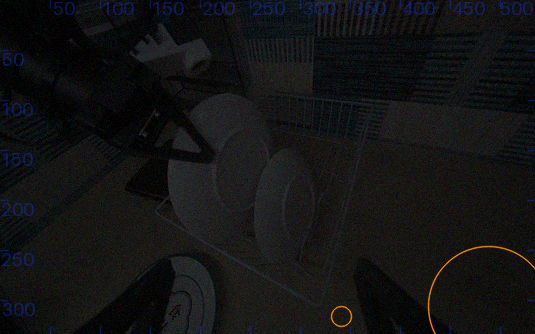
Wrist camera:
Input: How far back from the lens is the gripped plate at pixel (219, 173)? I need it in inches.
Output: 9.3
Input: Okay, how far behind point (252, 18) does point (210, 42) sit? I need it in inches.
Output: 4.1
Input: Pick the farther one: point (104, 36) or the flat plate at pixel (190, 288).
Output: point (104, 36)
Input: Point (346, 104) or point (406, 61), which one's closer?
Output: point (406, 61)
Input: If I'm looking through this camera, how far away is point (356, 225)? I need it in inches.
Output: 16.0
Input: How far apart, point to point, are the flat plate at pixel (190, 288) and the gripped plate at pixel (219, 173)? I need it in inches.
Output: 10.4
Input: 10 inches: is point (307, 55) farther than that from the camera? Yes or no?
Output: Yes.
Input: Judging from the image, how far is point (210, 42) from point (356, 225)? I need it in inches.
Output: 26.2
